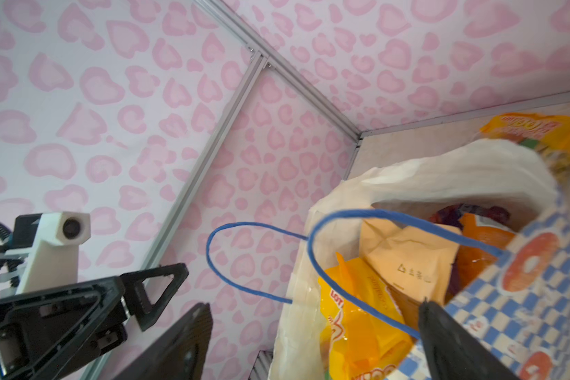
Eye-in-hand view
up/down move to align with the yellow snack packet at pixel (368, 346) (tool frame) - down: 12 centimetres
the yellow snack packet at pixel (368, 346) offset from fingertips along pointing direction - 5 centimetres
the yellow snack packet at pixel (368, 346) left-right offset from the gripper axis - right: 5 centimetres
